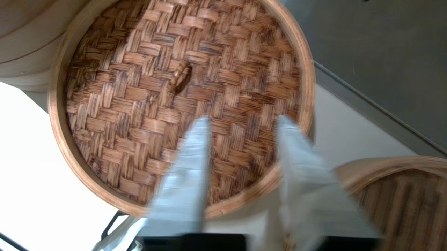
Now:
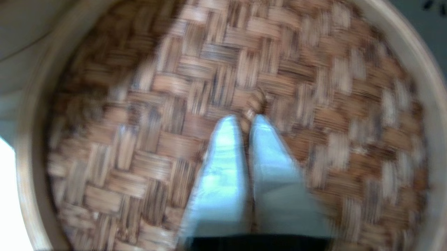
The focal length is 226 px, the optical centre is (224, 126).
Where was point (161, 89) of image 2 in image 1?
[128, 62]
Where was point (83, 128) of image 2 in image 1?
[85, 85]
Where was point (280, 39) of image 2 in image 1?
[202, 29]
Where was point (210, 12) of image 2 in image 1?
[160, 14]
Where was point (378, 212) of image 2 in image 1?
[257, 134]
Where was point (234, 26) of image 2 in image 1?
[174, 22]
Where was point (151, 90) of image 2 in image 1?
[122, 62]
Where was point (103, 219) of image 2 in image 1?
[96, 135]
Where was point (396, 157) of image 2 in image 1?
[274, 101]
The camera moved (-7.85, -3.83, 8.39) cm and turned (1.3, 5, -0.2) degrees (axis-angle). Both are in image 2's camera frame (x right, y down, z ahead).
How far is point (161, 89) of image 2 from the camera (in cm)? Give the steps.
In image 1: (128, 62)
Lens distortion: small
Without the rotation = (128, 62) rotated by (-1.3, -5, 0.2) degrees = (105, 65)
Disparity in x = 105 - 161 = -56 px
Pixels from centre = 105 - 224 = -119 px
Depth = (focal length * move right - pixels from centre * move ahead) / disparity = (226 * (-7.85) - (-119) * 8.39) / (-56) = (-1774.1 - (-998.41)) / (-56) = -775.69 / (-56) = 13.9 cm
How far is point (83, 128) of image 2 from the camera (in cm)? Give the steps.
In image 1: (85, 85)
Lens distortion: small
Without the rotation = (85, 85) rotated by (-1.3, -5, 0.2) degrees = (57, 87)
Disparity in y = 87 - 128 = -41 px
Pixels from centre = 87 - 126 = -39 px
Depth = (focal length * move down - pixels from centre * move ahead) / disparity = (226 * (-3.83) - (-39) * 8.39) / (-41) = (-865.58 - (-327.21)) / (-41) = -538.37 / (-41) = 13.1 cm
